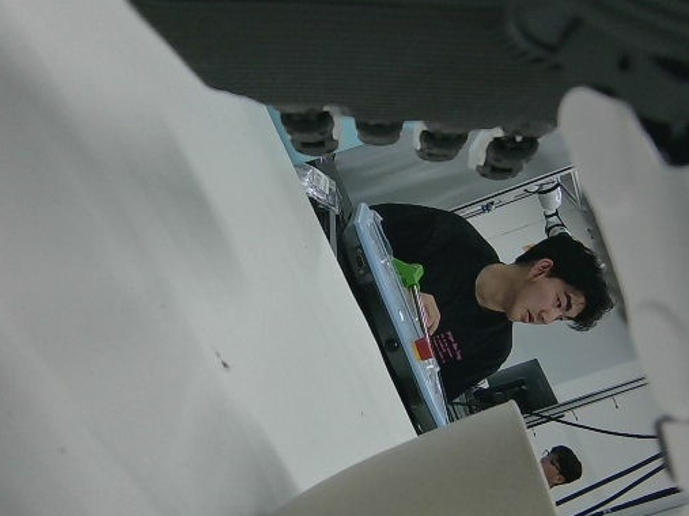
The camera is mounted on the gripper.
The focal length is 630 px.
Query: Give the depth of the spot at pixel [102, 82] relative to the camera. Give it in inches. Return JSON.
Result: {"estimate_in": 9.9}
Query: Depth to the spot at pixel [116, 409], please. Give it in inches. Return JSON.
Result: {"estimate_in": 7.2}
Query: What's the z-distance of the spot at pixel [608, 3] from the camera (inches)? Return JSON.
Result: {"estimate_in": 2.5}
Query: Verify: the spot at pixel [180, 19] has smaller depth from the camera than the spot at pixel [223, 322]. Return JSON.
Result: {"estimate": true}
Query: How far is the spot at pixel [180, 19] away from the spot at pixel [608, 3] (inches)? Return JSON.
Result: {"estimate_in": 2.1}
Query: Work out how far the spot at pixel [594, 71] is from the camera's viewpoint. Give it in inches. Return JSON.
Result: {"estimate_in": 2.9}
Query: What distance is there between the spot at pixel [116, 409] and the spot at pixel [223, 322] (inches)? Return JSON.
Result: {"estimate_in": 3.9}
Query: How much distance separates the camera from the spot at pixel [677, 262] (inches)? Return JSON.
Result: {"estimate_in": 3.2}
